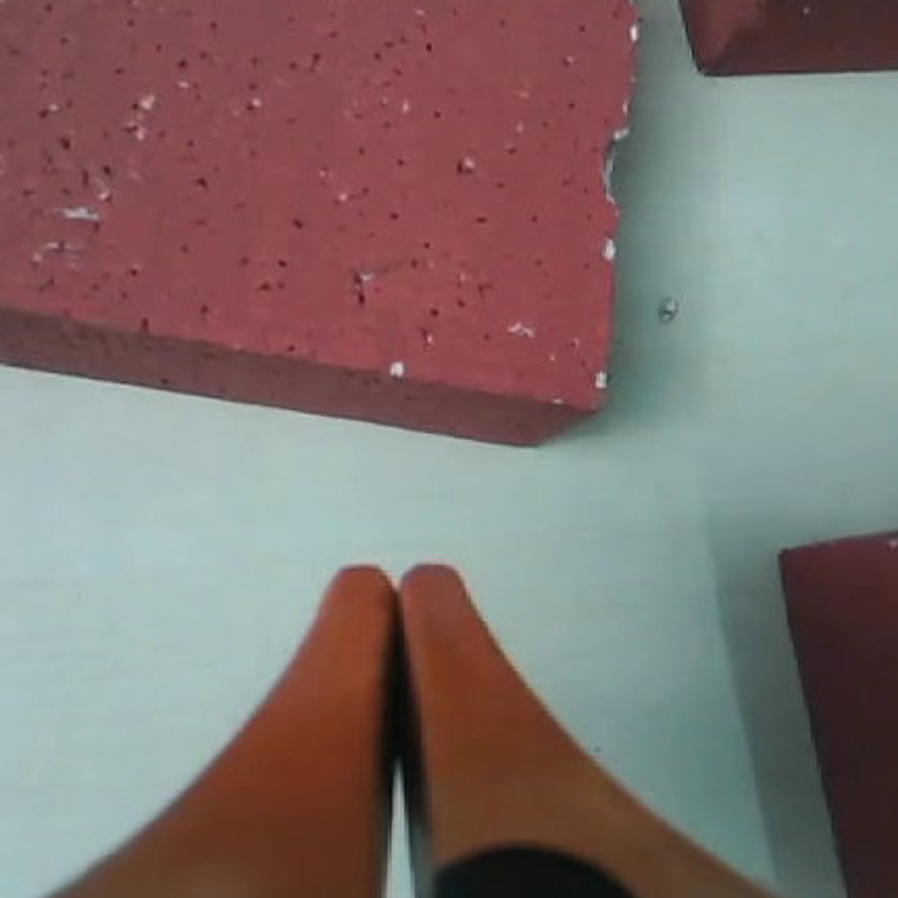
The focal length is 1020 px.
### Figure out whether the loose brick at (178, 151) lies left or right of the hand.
Looks like left.

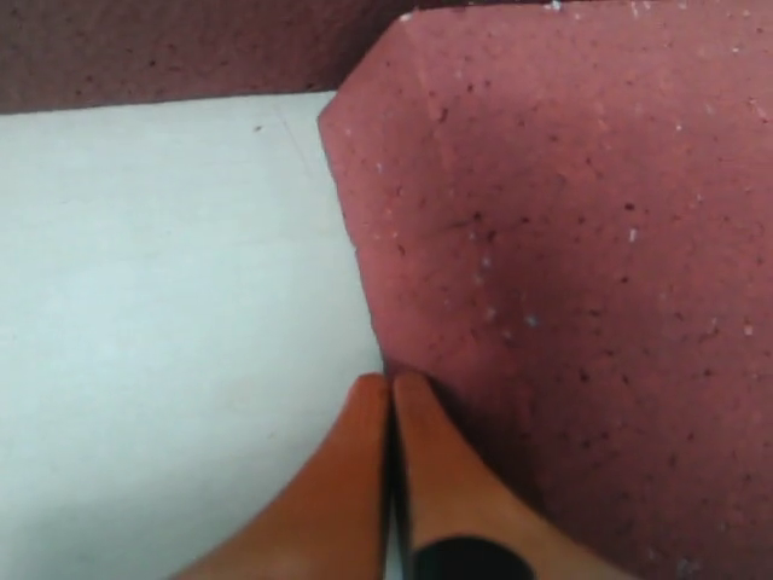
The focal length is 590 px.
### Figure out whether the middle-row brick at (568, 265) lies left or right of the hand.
Looks like right.

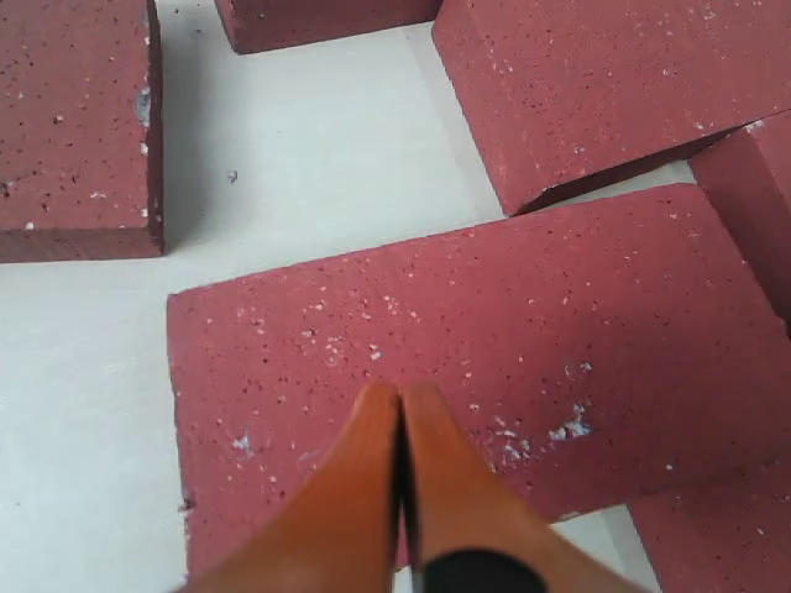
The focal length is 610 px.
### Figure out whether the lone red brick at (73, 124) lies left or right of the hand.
Looks like left.

